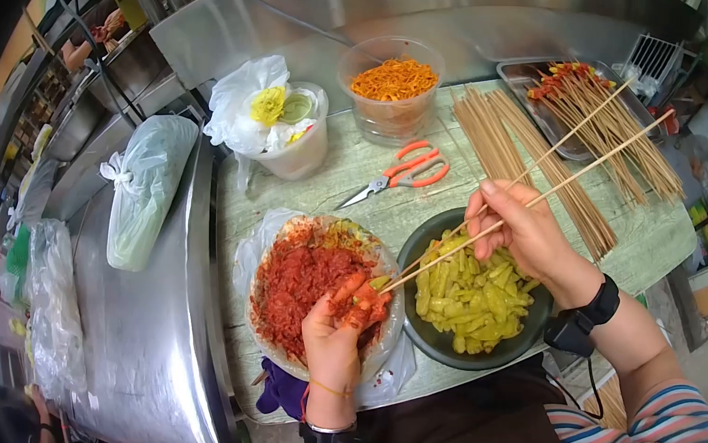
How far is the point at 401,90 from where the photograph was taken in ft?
1.361

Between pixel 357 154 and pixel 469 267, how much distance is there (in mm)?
288

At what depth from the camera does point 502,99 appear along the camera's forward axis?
20.06 inches

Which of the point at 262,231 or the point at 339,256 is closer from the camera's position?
the point at 339,256

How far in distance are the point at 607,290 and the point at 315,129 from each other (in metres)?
0.445

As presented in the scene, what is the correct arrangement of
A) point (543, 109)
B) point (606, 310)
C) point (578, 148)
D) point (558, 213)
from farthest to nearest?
1. point (543, 109)
2. point (578, 148)
3. point (558, 213)
4. point (606, 310)

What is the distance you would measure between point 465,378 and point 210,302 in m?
0.399

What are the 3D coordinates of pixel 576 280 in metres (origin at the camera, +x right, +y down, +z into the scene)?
(0.208, 0.056, 0.211)

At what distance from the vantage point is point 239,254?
0.438 m

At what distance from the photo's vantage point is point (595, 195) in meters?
0.396

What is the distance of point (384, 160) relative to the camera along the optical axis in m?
0.511

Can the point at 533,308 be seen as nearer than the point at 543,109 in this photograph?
Yes

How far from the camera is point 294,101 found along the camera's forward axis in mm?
491

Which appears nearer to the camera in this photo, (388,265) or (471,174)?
(388,265)

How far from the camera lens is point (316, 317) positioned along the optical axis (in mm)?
299

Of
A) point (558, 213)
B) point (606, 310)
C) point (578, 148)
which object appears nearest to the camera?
point (606, 310)

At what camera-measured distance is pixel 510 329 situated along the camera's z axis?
1.009 feet

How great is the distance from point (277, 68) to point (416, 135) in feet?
0.903

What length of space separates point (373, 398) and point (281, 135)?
396 mm

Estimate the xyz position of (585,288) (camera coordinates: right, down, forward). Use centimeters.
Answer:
(22.2, 6.5, 20.8)

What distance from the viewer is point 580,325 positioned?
21.6 centimetres

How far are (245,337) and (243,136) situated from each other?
0.313 metres

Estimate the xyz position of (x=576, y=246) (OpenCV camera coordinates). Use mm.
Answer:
(362, 40, 372)
